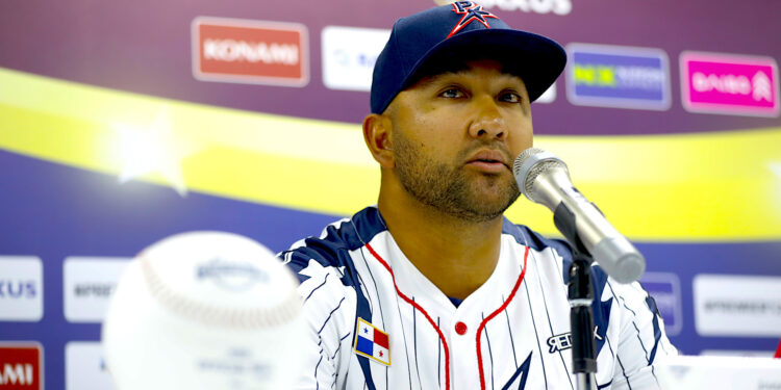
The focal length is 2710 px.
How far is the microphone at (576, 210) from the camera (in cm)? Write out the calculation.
Edge pixels: (519, 154), (641, 277)
True size across the view ≈ 14.6 cm
Apparent size = √((641 - 519)² + (277 - 154)²) = 173 px
Distance from the camera = focal length × true size / apparent size = 2710 × 14.6 / 173 = 228.7 cm
